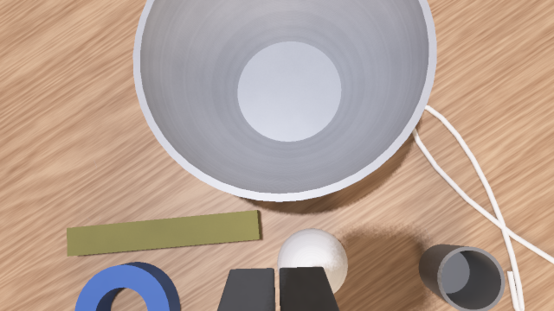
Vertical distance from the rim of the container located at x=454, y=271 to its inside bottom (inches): 1.6in
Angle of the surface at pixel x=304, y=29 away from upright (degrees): 39°
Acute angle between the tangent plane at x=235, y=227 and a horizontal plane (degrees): 0°
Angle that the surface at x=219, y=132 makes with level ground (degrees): 56°
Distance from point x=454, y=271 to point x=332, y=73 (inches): 5.5in
